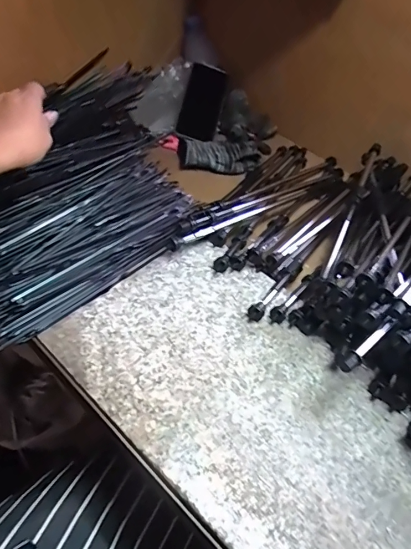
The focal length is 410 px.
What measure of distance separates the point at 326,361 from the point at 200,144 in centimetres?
43.1

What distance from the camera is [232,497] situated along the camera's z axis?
1.143 ft

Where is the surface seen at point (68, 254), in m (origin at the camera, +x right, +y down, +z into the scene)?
(-0.162, -0.023, 0.484)

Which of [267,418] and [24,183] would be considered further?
[24,183]

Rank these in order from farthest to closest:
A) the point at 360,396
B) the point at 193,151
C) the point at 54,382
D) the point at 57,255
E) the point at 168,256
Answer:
1. the point at 54,382
2. the point at 193,151
3. the point at 168,256
4. the point at 57,255
5. the point at 360,396

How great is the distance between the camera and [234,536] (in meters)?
0.329

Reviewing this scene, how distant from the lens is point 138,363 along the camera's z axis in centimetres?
42.1

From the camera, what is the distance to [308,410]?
40.7 centimetres

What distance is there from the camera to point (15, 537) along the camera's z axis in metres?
0.414

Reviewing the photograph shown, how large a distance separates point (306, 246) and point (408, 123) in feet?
0.863

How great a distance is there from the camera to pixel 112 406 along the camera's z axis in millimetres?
391

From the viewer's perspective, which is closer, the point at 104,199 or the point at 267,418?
the point at 267,418

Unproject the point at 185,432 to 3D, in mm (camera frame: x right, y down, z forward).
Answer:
(-18, 148, 381)

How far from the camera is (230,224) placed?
1.827ft

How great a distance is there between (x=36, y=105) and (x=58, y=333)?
0.807ft

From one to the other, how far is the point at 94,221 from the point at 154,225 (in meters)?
0.076

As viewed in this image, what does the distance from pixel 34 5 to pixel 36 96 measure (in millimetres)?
264

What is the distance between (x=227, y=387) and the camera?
1.361 feet

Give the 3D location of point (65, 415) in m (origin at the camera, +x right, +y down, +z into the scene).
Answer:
(-0.289, 0.290, 0.841)

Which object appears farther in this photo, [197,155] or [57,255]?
[197,155]

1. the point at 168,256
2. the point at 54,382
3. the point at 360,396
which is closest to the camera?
the point at 360,396

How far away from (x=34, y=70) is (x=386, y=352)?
0.716 m

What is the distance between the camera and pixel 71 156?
1.822 ft
